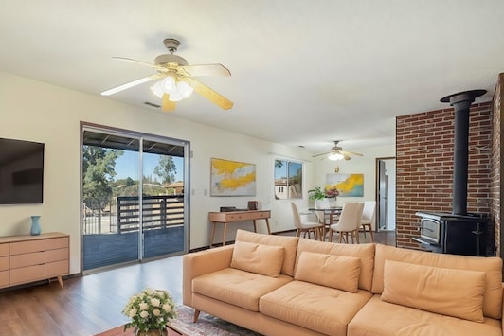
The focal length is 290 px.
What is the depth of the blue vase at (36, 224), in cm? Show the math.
Opposite edges: (35, 215), (35, 235)
Actual size ≈ 24.6 cm
Size in the image = 235 - 215 = 20 px
Distance from the camera = focal length · actual size / size in the image = 290 · 24.6 / 20 = 356.7 cm
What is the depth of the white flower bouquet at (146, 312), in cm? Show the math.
Opposite edges: (122, 310), (175, 310)
Actual size ≈ 27.0 cm
Size in the image = 175 - 122 = 53 px
Distance from the camera = focal length · actual size / size in the image = 290 · 27.0 / 53 = 147.7 cm
